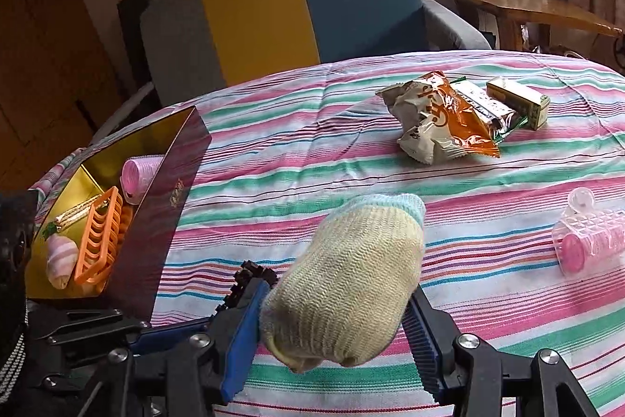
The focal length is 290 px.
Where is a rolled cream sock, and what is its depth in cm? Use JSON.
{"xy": [352, 282], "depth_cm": 8.6}
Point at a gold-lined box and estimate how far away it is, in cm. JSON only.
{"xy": [178, 179], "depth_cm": 27.4}
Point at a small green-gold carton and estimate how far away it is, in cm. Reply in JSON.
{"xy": [522, 101], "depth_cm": 23.7}
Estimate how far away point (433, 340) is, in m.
0.077
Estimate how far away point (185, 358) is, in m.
0.066
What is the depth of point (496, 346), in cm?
12.7
